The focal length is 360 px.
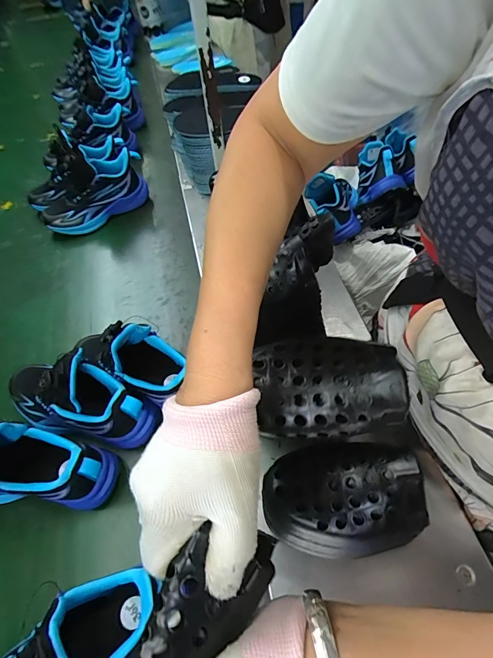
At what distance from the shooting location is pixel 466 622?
0.675 feet

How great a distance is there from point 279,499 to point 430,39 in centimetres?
35.0

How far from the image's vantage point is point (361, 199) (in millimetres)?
955

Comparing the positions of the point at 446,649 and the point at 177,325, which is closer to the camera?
the point at 446,649

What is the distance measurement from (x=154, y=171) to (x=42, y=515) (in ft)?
2.641

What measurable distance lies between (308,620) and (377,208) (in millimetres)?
894

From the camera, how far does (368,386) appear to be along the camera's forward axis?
25.9cm

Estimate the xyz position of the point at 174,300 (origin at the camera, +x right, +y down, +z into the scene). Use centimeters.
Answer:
(-13.1, -5.2, 65.5)

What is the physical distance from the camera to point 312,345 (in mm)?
308

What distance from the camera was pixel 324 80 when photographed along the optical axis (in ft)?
0.718

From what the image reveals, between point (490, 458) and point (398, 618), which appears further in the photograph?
point (490, 458)

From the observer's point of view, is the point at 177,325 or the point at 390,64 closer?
the point at 390,64

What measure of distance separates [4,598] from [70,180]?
71.7cm

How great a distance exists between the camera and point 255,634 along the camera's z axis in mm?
201

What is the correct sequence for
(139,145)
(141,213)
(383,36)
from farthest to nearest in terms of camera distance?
1. (139,145)
2. (141,213)
3. (383,36)

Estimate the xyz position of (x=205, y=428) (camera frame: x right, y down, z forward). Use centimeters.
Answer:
(-2.2, 5.4, 19.6)

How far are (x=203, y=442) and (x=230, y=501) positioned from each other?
0.111 feet

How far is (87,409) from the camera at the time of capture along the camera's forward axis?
19.39 inches

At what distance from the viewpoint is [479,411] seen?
0.273m

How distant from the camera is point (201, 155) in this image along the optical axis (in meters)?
0.729

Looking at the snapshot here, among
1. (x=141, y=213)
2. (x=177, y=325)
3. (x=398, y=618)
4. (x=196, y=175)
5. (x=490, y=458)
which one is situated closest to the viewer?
(x=398, y=618)

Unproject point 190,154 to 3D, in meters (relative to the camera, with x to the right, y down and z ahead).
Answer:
(-0.115, -0.360, 0.743)

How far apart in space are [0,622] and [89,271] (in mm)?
555
